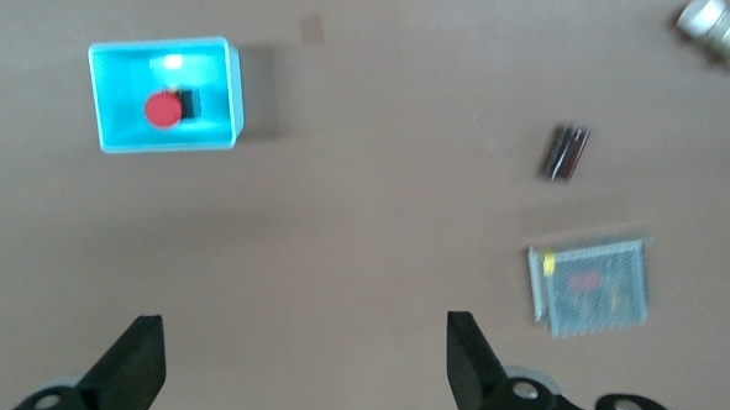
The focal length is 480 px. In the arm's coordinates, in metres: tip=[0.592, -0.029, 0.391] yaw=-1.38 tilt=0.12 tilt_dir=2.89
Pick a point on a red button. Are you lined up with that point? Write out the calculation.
Red button: at (164, 110)
Spot straight below the gripper: (346, 130)
Error right in the image: about -0.184 m
Error up in the image: about 0.035 m
Image right, in the arm's axes = (cos(yaw), sin(yaw)) = (cos(-1.38), sin(-1.38)) = (0.190, -0.982)
Image up, in the arm's axes = (-sin(yaw), cos(yaw)) = (0.982, 0.190)
Move = error right * image right + error up * image up = -0.184 * (0.190, -0.982) + 0.035 * (0.982, 0.190) = (-0.001, 0.187) m
New position = tip + move = (0.592, -0.029) + (-0.001, 0.187) = (0.591, 0.158) m
Length of the move = sqrt((-0.001)^2 + 0.187^2) = 0.187 m
Lined up (within 0.02 m)? 0.187 >= 0.02, so no
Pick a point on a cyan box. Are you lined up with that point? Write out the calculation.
Cyan box: at (231, 95)
Spot straight below the gripper: (346, 130)
Error right in the image: about -0.116 m
Error up in the image: about 0.049 m
Image right, in the arm's axes = (cos(yaw), sin(yaw)) = (cos(-1.38), sin(-1.38)) = (0.190, -0.982)
Image up, in the arm's axes = (-sin(yaw), cos(yaw)) = (0.982, 0.190)
Move = error right * image right + error up * image up = -0.116 * (0.190, -0.982) + 0.049 * (0.982, 0.190) = (0.026, 0.123) m
New position = tip + move = (0.592, -0.029) + (0.026, 0.123) = (0.618, 0.094) m
Length of the move = sqrt(0.026^2 + 0.123^2) = 0.126 m
Lined up (within 0.02 m)? 0.126 >= 0.02, so no
